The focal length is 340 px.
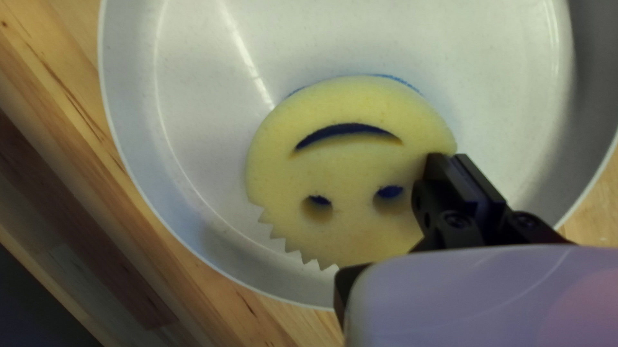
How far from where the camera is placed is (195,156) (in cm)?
20.7

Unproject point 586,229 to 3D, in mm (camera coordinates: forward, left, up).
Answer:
(214, -173, -31)

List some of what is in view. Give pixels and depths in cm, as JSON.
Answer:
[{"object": "white plate", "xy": [193, 128], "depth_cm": 19.9}, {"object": "yellow smiling sponge", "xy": [347, 160], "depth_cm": 15.5}]

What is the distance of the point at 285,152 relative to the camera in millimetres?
156

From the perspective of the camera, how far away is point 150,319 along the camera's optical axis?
279 millimetres

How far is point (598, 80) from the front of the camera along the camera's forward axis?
162 millimetres

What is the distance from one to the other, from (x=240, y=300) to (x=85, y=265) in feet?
0.39

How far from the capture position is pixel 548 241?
0.10 metres

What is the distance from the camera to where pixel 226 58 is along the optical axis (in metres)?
0.18

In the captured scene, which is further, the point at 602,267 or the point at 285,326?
the point at 285,326

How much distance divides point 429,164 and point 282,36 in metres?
0.10

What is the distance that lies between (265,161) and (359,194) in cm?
4.7

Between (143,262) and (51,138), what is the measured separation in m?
0.10

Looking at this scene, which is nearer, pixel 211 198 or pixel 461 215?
pixel 461 215

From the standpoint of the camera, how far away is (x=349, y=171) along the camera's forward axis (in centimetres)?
15.8

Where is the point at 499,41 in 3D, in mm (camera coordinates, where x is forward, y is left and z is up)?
(168, -93, 68)

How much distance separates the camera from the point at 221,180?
214 mm

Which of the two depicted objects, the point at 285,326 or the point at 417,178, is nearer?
the point at 417,178
